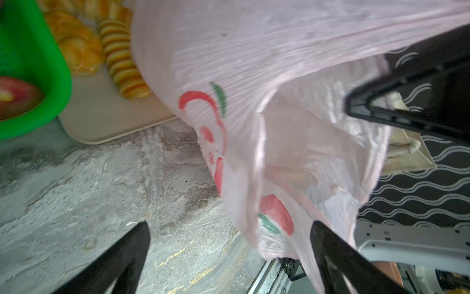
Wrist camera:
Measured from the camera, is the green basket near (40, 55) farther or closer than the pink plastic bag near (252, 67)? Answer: farther
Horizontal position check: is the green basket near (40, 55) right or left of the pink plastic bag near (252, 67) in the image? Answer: left
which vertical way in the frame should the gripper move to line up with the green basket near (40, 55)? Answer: up
